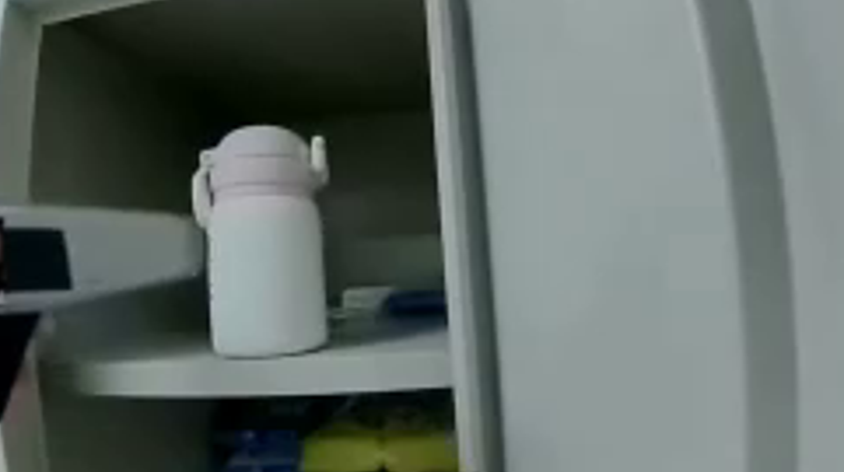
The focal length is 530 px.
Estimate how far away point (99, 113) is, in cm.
36.3
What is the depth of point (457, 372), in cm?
21.8
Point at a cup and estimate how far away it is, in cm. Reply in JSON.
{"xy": [260, 242], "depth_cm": 28.6}
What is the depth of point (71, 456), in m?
0.280
